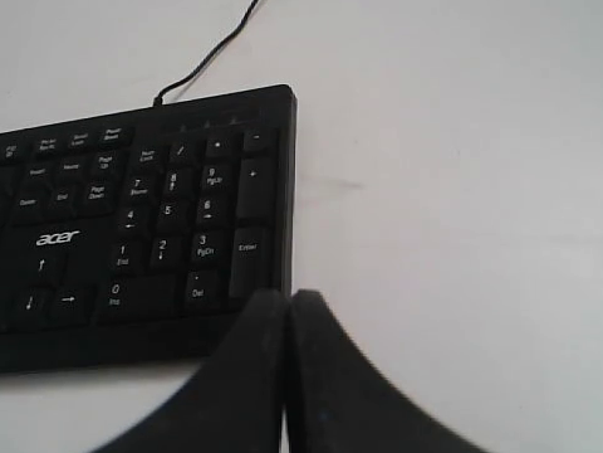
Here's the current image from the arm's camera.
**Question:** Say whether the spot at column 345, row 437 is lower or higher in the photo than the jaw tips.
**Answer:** Lower.

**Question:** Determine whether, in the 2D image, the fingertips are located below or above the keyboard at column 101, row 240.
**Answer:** Below.

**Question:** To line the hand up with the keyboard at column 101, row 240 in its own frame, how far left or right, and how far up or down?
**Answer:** 8.2 cm left, 4.8 cm down.

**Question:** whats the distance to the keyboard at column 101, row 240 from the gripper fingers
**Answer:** 19.0 cm.

